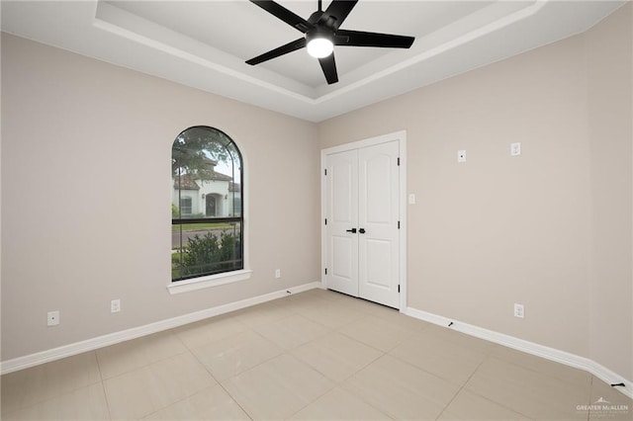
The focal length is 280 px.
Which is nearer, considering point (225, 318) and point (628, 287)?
point (628, 287)

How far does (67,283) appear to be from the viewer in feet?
7.95

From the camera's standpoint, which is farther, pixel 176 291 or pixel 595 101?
pixel 176 291

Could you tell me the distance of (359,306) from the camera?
11.8 feet

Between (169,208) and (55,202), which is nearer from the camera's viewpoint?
(55,202)

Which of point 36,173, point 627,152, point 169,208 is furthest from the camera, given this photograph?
point 169,208

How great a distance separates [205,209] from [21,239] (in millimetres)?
1558

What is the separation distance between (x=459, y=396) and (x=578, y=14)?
111 inches

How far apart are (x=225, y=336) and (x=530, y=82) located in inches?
145

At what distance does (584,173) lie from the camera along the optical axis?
2199mm

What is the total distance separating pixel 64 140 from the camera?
242cm

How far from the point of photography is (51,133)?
236cm

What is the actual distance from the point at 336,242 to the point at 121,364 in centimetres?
283

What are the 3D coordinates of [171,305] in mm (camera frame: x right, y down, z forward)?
(-1559, 1027, 3006)

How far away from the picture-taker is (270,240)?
388 centimetres

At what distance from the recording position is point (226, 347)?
257cm

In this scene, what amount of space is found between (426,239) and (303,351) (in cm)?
178

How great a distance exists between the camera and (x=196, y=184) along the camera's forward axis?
10.9ft

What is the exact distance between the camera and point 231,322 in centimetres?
312

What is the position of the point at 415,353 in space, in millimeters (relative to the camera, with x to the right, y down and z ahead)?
(872, 1254, 2451)

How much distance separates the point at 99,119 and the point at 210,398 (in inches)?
101

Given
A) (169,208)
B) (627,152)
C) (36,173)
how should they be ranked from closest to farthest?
(627,152) < (36,173) < (169,208)

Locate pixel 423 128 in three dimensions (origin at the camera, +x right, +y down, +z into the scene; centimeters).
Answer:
(122, -93, 318)
